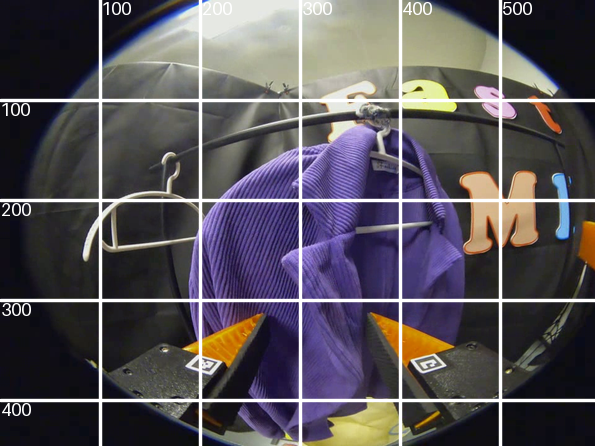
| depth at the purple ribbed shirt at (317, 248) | 10.7 cm |
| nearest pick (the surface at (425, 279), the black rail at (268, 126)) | The surface at (425, 279) |
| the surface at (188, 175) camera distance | 53.5 cm |
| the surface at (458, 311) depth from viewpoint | 23.7 cm |
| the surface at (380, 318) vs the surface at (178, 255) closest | The surface at (380, 318) |
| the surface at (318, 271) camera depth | 9.5 cm |
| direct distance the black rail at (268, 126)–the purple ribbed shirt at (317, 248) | 22.5 cm |
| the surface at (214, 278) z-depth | 11.9 cm |
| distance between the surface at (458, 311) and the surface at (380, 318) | 27.9 cm |
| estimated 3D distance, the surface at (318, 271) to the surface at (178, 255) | 54.1 cm |
